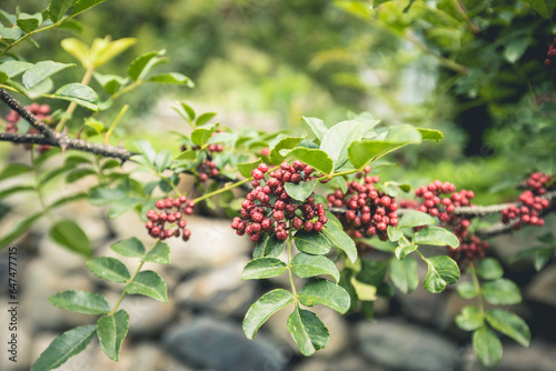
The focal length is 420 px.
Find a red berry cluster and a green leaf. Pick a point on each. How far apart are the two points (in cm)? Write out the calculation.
Red berry cluster: pixel (278, 204), depth ≈ 23.1 cm
Green leaf: pixel (383, 146), depth ≈ 19.6 cm
Difference across the image ≈ 5.7 cm
Depth difference = 23.1 - 19.6 = 3.5 cm
Distance = √(difference across the image² + depth difference²) = √(5.7² + 3.5²) = 6.7 cm
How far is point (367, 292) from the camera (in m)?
0.308
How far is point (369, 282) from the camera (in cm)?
32.2
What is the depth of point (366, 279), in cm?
32.1
